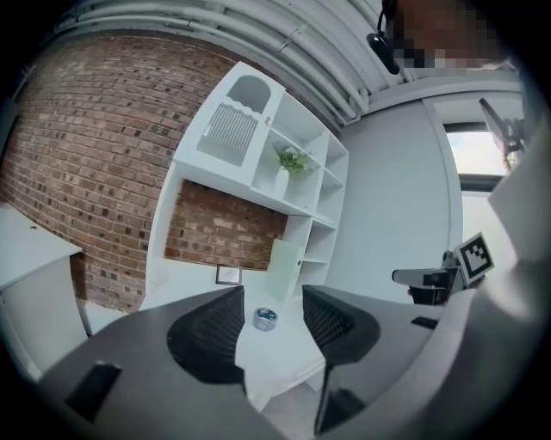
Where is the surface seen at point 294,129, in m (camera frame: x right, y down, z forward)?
(0.152, -0.687, 0.853)

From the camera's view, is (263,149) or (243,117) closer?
(243,117)

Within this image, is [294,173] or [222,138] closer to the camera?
[222,138]

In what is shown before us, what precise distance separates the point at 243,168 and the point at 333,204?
750 mm

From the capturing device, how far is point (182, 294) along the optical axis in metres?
0.453

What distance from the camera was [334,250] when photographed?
47.50 inches

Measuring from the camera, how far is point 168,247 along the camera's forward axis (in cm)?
61.3

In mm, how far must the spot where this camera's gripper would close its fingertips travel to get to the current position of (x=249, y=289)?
719

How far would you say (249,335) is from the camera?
35.7 cm

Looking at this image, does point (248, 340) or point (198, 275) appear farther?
point (198, 275)

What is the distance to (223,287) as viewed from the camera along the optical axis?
64.4cm

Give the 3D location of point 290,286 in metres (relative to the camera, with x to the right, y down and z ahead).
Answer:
(0.087, 0.361, 0.661)

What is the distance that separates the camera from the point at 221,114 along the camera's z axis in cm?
42.5

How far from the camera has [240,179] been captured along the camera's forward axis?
0.484 m

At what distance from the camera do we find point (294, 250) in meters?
0.698

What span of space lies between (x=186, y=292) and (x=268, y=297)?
1.387 ft

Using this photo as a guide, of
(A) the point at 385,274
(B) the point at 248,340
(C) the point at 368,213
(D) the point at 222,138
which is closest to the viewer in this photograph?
(B) the point at 248,340

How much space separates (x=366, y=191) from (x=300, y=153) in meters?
0.862

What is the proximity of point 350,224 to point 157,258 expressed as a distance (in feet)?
4.648

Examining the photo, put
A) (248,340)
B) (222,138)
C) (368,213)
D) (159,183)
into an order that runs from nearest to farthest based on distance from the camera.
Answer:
(248,340) → (222,138) → (159,183) → (368,213)

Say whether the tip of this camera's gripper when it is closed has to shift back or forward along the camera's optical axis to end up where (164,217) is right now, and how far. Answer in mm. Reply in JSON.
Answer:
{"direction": "forward", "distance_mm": 329}

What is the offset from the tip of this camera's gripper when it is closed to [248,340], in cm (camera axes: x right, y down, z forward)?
(-9.4, 34.4, 22.4)

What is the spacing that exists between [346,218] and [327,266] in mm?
578

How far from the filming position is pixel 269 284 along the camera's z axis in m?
0.798

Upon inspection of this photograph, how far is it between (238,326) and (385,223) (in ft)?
4.075

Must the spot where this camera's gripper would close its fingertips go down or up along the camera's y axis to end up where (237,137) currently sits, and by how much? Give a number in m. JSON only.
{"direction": "up", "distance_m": 0.397}

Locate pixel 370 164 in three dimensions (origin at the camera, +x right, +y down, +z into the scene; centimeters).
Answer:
(97.3, -57.0, 108.5)
